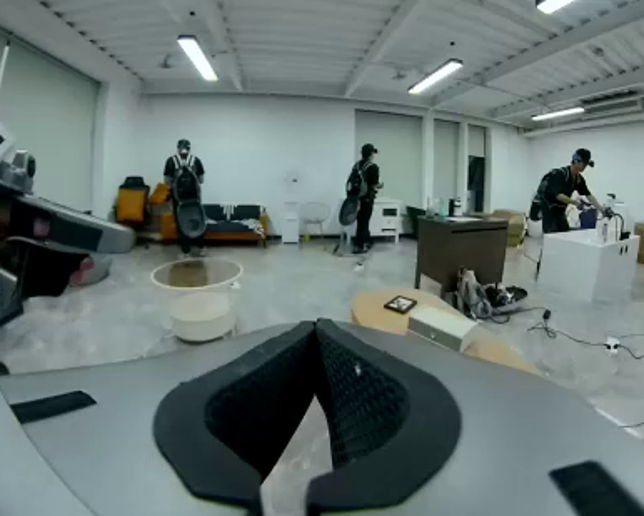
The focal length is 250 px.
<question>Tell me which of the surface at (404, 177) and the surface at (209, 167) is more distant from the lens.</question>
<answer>surface at (404, 177)</answer>
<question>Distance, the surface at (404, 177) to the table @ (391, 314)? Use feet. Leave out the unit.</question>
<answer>14.1</answer>
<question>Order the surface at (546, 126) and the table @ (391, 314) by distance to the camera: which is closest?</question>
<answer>table @ (391, 314)</answer>
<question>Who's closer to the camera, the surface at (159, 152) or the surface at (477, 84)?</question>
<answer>surface at (477, 84)</answer>
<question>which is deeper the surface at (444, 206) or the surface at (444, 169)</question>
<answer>surface at (444, 169)</answer>
